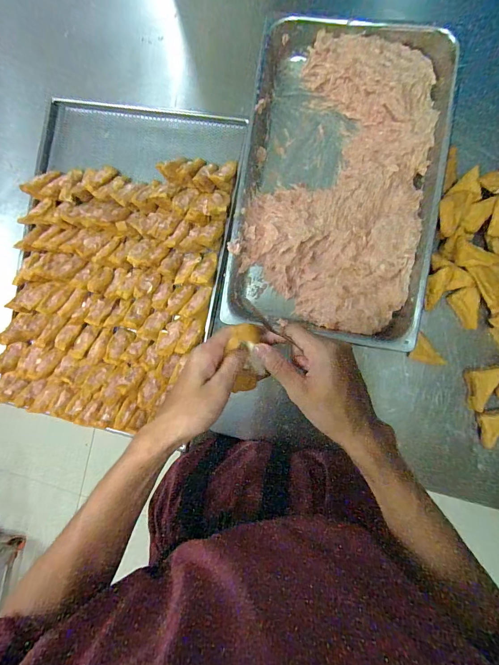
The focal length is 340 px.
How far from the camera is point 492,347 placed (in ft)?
1.89

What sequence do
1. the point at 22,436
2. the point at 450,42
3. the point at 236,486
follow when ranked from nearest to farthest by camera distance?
the point at 236,486 < the point at 450,42 < the point at 22,436

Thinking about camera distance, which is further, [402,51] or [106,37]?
[106,37]

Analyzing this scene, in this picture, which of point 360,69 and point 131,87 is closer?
point 360,69

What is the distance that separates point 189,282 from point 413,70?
0.53 meters

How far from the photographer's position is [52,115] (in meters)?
0.70

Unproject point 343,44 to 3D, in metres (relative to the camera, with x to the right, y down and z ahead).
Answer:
(0.161, -0.493, 0.582)

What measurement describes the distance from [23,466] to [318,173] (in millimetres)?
2218

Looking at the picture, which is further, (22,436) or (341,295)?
(22,436)

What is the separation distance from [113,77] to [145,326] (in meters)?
0.82

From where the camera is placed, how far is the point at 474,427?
1.940 feet

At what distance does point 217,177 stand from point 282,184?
0.12m

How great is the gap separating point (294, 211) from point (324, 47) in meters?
0.28

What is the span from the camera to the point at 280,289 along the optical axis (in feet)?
2.05

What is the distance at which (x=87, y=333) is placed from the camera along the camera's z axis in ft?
2.18

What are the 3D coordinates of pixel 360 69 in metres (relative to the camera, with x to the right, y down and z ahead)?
(0.191, -0.455, 0.586)

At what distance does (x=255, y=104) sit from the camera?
575 millimetres

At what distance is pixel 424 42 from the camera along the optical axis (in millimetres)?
569

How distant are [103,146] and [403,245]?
650mm

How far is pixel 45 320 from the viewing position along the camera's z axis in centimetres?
68.7

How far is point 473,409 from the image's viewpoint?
0.59 meters

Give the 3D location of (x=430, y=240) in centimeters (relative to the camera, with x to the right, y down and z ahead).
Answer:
(29.6, -15.1, 55.4)

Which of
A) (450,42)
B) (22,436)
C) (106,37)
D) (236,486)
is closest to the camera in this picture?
(236,486)
